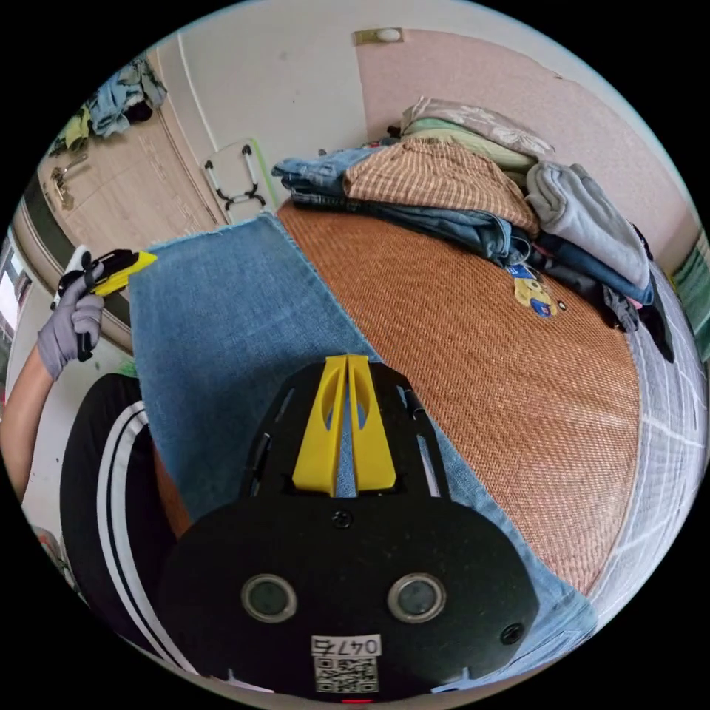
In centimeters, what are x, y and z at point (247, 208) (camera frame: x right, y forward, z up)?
(-65.4, 95.4, 91.5)

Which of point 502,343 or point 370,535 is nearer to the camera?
point 370,535

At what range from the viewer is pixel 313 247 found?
0.831ft

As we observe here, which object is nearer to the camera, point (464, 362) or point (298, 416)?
point (298, 416)

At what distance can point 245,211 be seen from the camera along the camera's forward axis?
974 millimetres

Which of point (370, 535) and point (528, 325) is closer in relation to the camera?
point (370, 535)

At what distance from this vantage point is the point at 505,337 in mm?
178

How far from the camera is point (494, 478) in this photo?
13.5 cm

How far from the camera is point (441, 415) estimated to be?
0.531ft

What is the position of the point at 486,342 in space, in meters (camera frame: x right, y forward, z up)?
(0.126, 0.179, 0.018)

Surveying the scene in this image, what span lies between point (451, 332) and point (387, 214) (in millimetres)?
198

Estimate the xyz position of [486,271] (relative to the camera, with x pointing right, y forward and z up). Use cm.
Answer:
(15.9, 21.3, 11.0)

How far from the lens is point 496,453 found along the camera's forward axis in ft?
0.467

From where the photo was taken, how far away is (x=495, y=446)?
0.476ft

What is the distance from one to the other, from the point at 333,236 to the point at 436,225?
0.139 meters

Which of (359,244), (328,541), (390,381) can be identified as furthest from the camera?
(359,244)

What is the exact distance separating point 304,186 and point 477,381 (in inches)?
14.31

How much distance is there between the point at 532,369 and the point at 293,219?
15.47 inches

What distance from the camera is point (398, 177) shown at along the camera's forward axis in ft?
0.655

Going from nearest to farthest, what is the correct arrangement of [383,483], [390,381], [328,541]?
[328,541], [383,483], [390,381]

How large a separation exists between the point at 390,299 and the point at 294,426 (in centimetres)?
16.9

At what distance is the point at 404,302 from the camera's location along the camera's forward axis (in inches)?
8.06

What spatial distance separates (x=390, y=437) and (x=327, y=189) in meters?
0.336
